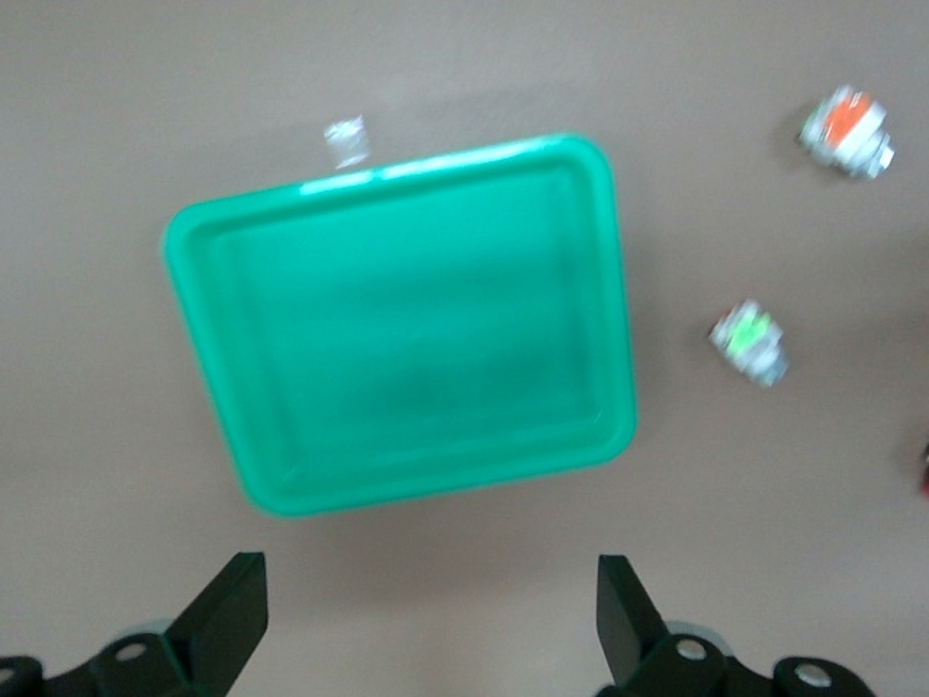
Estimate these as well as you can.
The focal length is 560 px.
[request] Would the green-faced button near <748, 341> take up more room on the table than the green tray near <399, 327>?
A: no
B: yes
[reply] A
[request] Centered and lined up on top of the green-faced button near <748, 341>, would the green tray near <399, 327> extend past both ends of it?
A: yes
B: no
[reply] A
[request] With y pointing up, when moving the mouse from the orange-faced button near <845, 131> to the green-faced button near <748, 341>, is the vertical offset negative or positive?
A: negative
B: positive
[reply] A
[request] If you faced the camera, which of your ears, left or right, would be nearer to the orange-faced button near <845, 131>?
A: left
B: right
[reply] A
